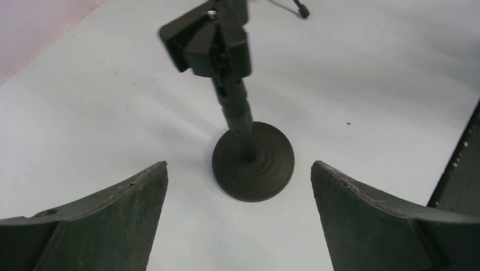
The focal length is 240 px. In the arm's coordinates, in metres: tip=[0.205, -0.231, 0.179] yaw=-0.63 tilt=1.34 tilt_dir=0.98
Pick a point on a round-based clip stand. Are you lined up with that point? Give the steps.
Round-based clip stand: at (252, 180)
Where the gripper would land if it went straight down: (263, 212)
Error right in the image ≈ -0.012 m
Error up in the image ≈ 0.036 m
Image right, in the arm's axes = (cos(yaw), sin(yaw)) = (cos(-0.63), sin(-0.63)) = (0.808, -0.589)
Image up, in the arm's axes = (-sin(yaw), cos(yaw)) = (0.589, 0.808)
Move = error right × image right + error up × image up = -0.012 × (0.808, -0.589) + 0.036 × (0.589, 0.808) = (0.012, 0.036) m
Goal = tip + move = (0.205, -0.231) + (0.012, 0.036) = (0.217, -0.195) m
Distance to move = √(0.012² + 0.036²) = 0.038 m
Lined up (within 0.02 m)? 0.038 ≥ 0.02, so no
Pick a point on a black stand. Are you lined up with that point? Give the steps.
Black stand: at (204, 38)
Where the gripper would land if it went straight down: (263, 212)
Error right in the image ≈ -0.010 m
Error up in the image ≈ 0.055 m
Image right, in the arm's axes = (cos(yaw), sin(yaw)) = (cos(-0.63), sin(-0.63)) = (0.808, -0.589)
Image up, in the arm's axes = (-sin(yaw), cos(yaw)) = (0.589, 0.808)
Move = error right × image right + error up × image up = -0.010 × (0.808, -0.589) + 0.055 × (0.589, 0.808) = (0.024, 0.050) m
Goal = tip + move = (0.205, -0.231) + (0.024, 0.050) = (0.229, -0.181) m
Distance to move = √(0.024² + 0.050²) = 0.055 m
Lined up (within 0.02 m)? 0.055 ≥ 0.02, so no
